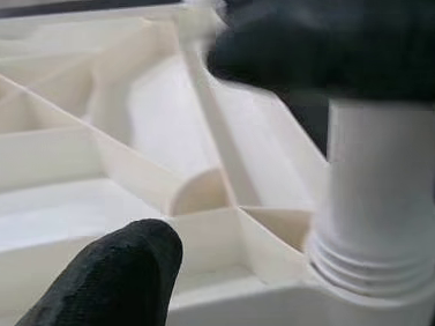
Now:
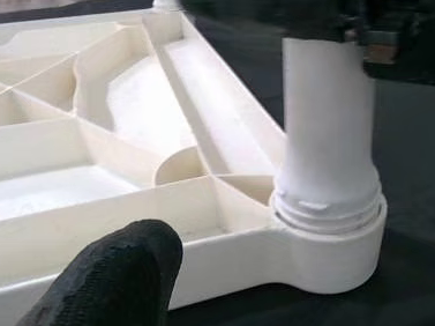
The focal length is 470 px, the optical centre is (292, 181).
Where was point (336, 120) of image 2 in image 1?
[394, 165]
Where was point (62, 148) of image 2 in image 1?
[75, 160]
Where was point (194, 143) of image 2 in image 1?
[219, 165]
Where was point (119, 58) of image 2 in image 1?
[141, 58]
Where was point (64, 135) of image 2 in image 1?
[77, 146]
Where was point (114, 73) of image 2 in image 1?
[136, 74]
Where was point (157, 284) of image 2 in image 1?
on the gripper
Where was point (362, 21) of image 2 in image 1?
moved
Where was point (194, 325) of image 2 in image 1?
out of view
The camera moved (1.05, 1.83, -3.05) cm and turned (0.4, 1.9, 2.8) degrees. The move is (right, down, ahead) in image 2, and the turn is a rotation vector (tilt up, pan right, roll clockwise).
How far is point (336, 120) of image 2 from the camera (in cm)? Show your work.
Same point in image 1: (394, 165)
Lens distortion: small
With the camera's turn undone = (394, 165) rotated by (-0.4, -1.9, -2.8) degrees = (377, 164)
Disparity in y = 164 − 120 = 44 px
Pixels from centre = 164 − 181 = -17 px
Depth = (focal length × move down − pixels from centre × move ahead) ÷ disparity = (470 × 1.83 − (-17) × (-3.05)) ÷ 44 = (860.1 − 51.85) ÷ 44 = 808.25 ÷ 44 = 18.4 cm
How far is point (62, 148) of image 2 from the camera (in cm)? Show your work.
Same point in image 1: (75, 160)
Lens distortion: small
With the camera's turn undone = (75, 160) rotated by (-0.4, -1.9, -2.8) degrees = (55, 174)
Disparity in y = 174 − 148 = 26 px
Pixels from centre = 174 − 181 = -7 px
Depth = (focal length × move down − pixels from centre × move ahead) ÷ disparity = (470 × 1.83 − (-7) × (-3.05)) ÷ 26 = (860.1 − 21.35) ÷ 26 = 838.75 ÷ 26 = 32.3 cm
